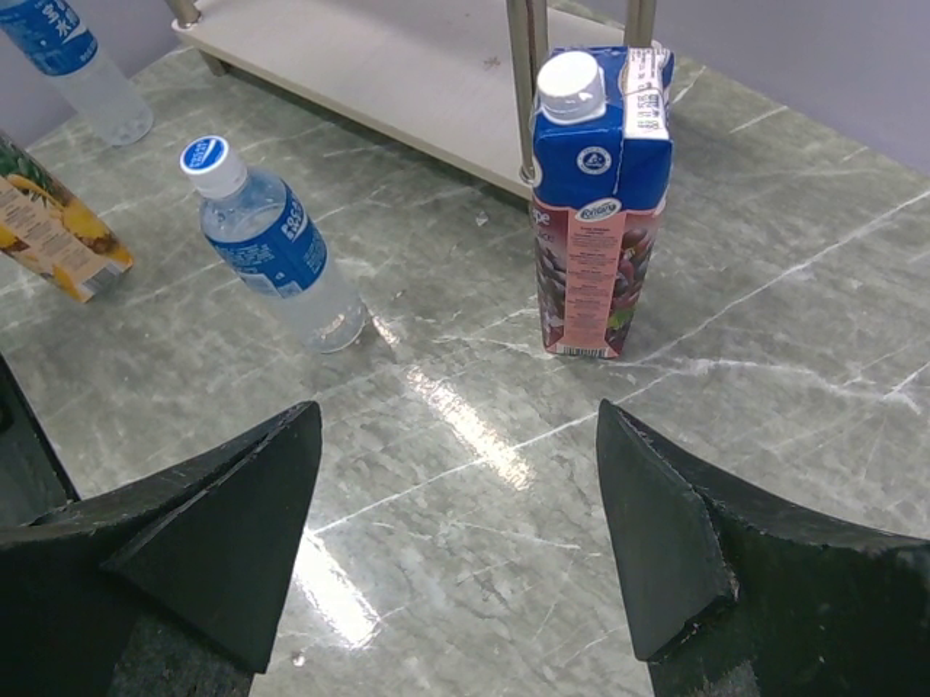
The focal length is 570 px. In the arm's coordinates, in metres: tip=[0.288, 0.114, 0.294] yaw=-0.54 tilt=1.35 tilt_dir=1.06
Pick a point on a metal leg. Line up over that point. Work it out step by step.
Metal leg: at (531, 35)
Going straight down, the gripper lands at: (528, 554)
Gap right in the picture ≈ 0.025 m
Gap up in the picture ≈ 0.276 m
Picture right, in the arm's axes = (cos(yaw), sin(yaw)) = (cos(-0.54), sin(-0.54)) = (0.858, -0.514)
Picture up, in the arm's axes = (-sin(yaw), cos(yaw)) = (0.514, 0.858)
Move = gap right × picture right + gap up × picture up = 0.025 × (0.858, -0.514) + 0.276 × (0.514, 0.858) = (0.163, 0.224) m
Target = tip + move = (0.288, 0.114) + (0.163, 0.224) = (0.451, 0.338) m
Distance to move = √(0.163² + 0.224²) = 0.277 m
Already lined up (within 0.02 m)? 0.277 ≥ 0.02, so no
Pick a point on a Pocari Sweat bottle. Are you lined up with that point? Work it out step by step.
Pocari Sweat bottle: at (256, 224)
Going straight down, the gripper lands at: (528, 554)
Gap right in the picture ≈ -0.150 m
Gap up in the picture ≈ 0.174 m
Picture right, in the arm's axes = (cos(yaw), sin(yaw)) = (cos(-0.54), sin(-0.54)) = (0.858, -0.514)
Picture up, in the arm's axes = (-sin(yaw), cos(yaw)) = (0.514, 0.858)
Move = gap right × picture right + gap up × picture up = -0.150 × (0.858, -0.514) + 0.174 × (0.514, 0.858) = (-0.039, 0.226) m
Target = tip + move = (0.288, 0.114) + (-0.039, 0.226) = (0.249, 0.340) m
Distance to move = √((-0.039)² + 0.226²) = 0.229 m
Lined up (within 0.02 m)? 0.229 ≥ 0.02, so no
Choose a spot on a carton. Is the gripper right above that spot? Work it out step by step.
Carton: at (602, 156)
Going straight down, the gripper lands at: (528, 554)
Gap right in the picture ≈ 0.055 m
Gap up in the picture ≈ 0.151 m
Picture right, in the arm's axes = (cos(yaw), sin(yaw)) = (cos(-0.54), sin(-0.54)) = (0.858, -0.514)
Picture up, in the arm's axes = (-sin(yaw), cos(yaw)) = (0.514, 0.858)
Move = gap right × picture right + gap up × picture up = 0.055 × (0.858, -0.514) + 0.151 × (0.514, 0.858) = (0.125, 0.101) m
Target = tip + move = (0.288, 0.114) + (0.125, 0.101) = (0.413, 0.215) m
Distance to move = √(0.125² + 0.101²) = 0.161 m
Lined up (within 0.02 m)? 0.161 ≥ 0.02, so no
